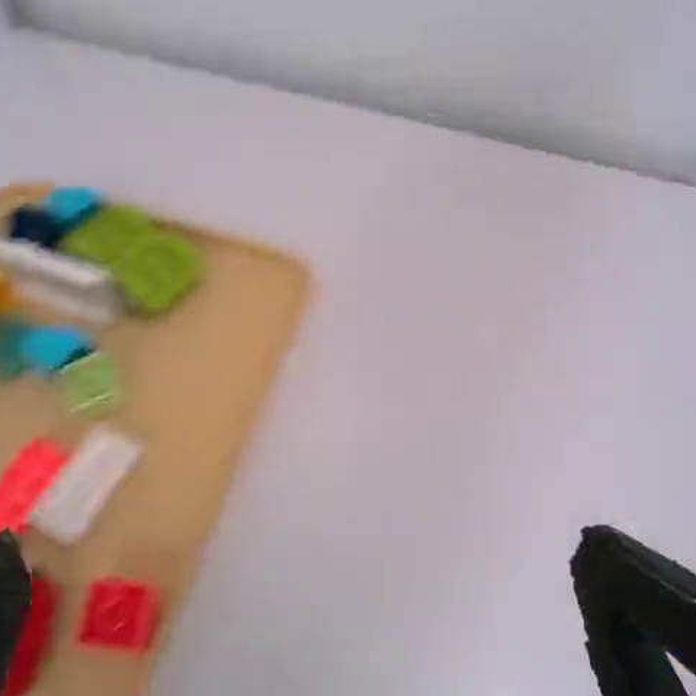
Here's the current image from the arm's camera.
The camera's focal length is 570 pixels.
Distance the end effector must still advance to draw even with the tray @ [204, 422] (centimetres)? Tell me briefly.
Answer:
23.3 cm more.
what's the side-to-side gap from the fingers to the tray @ [204, 422]
(in centimetres) Tell me briefly.
Answer:
About 6.1 cm left, I think.
